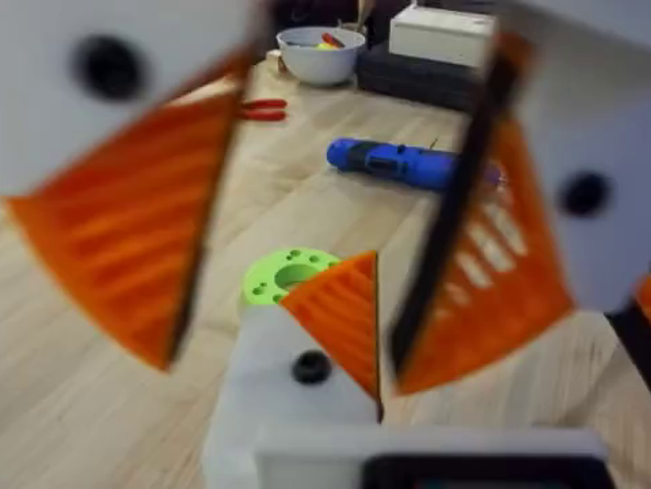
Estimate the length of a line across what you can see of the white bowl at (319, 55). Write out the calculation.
Real size ≈ 12.7 cm
Edges: (281, 56), (357, 56)
Apparent size = 357 - 281 = 76 px
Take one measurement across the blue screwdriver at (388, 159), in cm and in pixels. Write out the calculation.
Real size ≈ 4.1 cm
Edges: (385, 179), (392, 144)
Apparent size = sqrt((392 - 385)^2 + (179 - 144)^2) = 36 px
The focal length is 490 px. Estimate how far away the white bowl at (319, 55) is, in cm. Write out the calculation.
Depth = focal length * real size / apparent size = 490 * 12.7 / 76 = 81.9 cm
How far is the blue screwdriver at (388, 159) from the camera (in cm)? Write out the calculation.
Depth = focal length * real size / apparent size = 490 * 4.1 / 36 = 55.8 cm
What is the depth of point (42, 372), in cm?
34.6
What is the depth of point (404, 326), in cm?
14.1
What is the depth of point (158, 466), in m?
0.295
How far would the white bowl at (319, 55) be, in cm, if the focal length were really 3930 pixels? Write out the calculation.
Depth = focal length * real size / apparent size = 3930 * 12.7 / 76 = 656.7 cm
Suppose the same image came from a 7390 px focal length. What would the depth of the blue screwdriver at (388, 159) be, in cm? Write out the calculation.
Depth = focal length * real size / apparent size = 7390 * 4.1 / 36 = 841.6 cm
